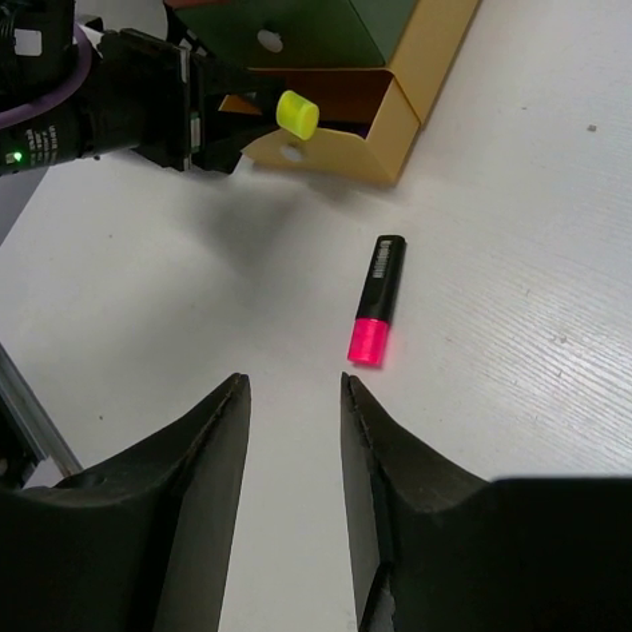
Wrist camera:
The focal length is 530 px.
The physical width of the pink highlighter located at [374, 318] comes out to 3 cm.
